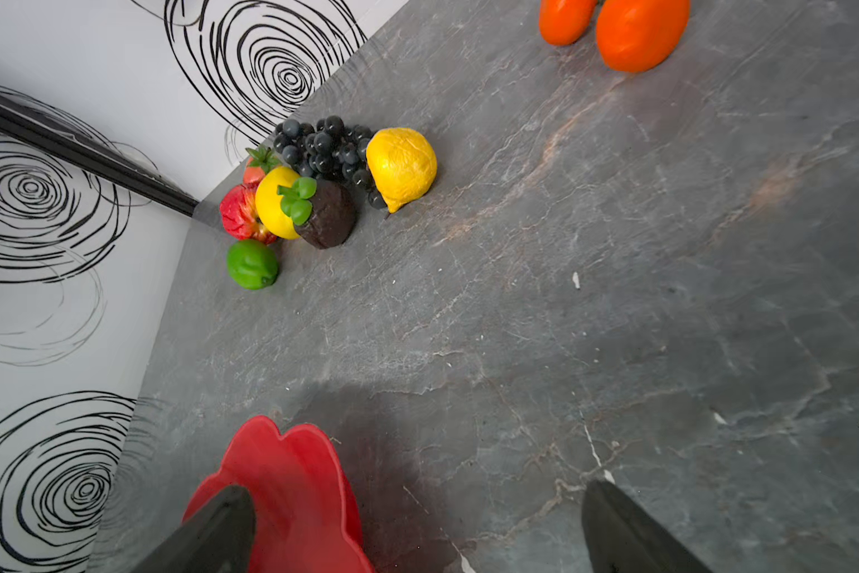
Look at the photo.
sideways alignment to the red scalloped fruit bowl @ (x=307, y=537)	left by 7.7 centimetres
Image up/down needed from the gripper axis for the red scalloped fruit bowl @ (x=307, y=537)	down
